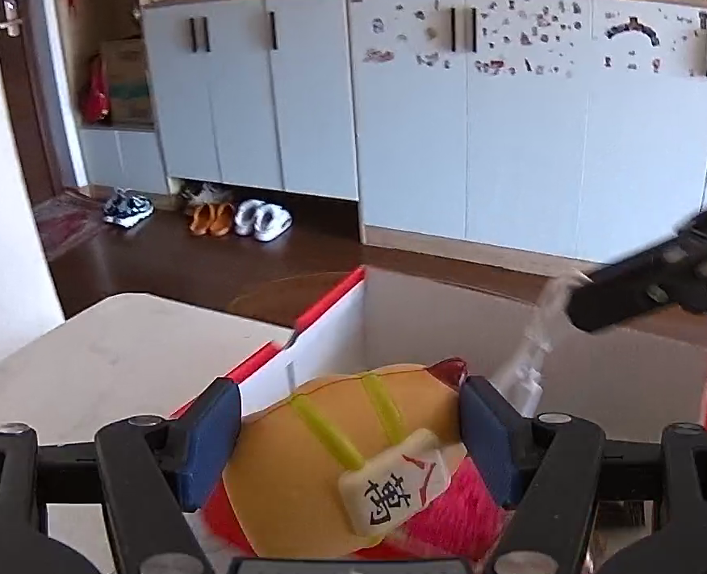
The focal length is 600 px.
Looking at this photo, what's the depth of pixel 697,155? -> 1.597m
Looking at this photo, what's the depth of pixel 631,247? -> 1.836m
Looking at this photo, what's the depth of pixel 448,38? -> 1.789m
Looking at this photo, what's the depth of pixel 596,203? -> 1.829m
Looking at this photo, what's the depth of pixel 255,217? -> 2.445m
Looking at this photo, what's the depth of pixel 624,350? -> 0.366m
